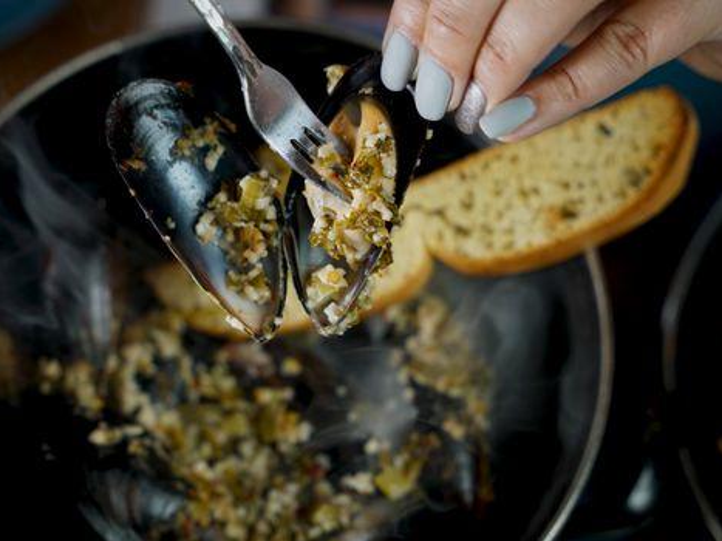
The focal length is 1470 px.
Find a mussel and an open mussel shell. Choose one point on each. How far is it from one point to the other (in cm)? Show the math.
Mussel: at (249, 209), depth ~ 37.2 cm
Open mussel shell: at (405, 169), depth ~ 37.0 cm
Offset in the image plane ~ 4.1 cm
Depth offset = 37.2 - 37.0 = 0.2 cm
Distance = sqrt(offset in the image plane**2 + depth offset**2) = sqrt(4.1**2 + 0.2**2) = 4.1 cm
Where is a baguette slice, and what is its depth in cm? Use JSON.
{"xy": [557, 187], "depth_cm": 43.6}
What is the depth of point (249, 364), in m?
0.449
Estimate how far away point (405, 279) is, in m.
0.437
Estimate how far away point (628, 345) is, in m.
0.472
